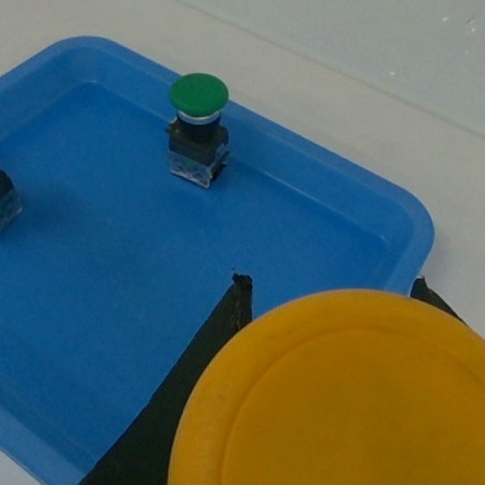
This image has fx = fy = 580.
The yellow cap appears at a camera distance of 2.6 inches.
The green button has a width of 1.4 inches.
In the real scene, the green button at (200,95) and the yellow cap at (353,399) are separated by 12.7 inches, point to point.
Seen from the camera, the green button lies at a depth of 14.7 inches.
